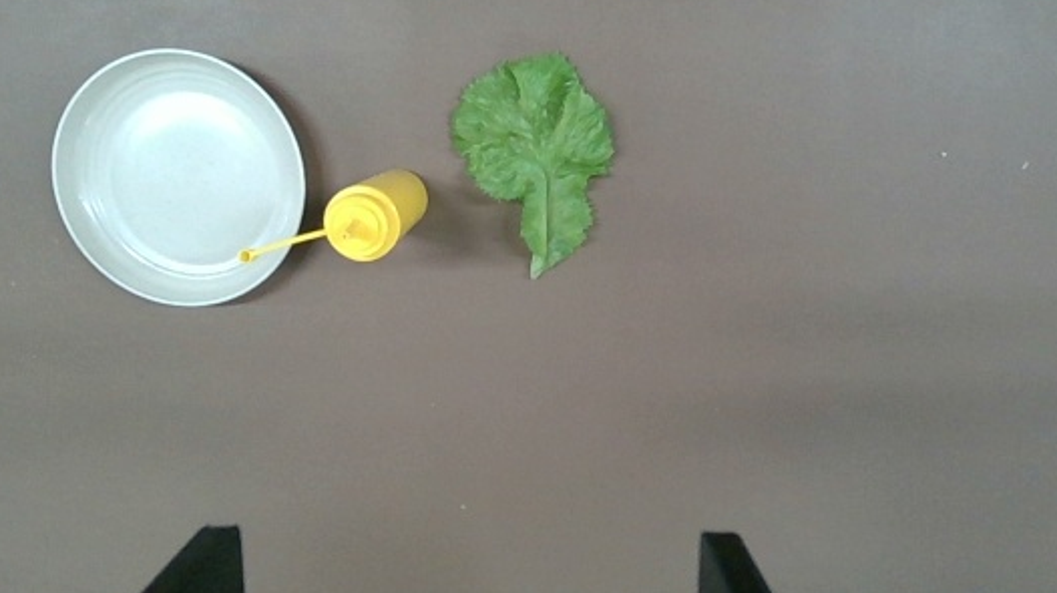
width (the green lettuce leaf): 4 inches
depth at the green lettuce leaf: 23 inches
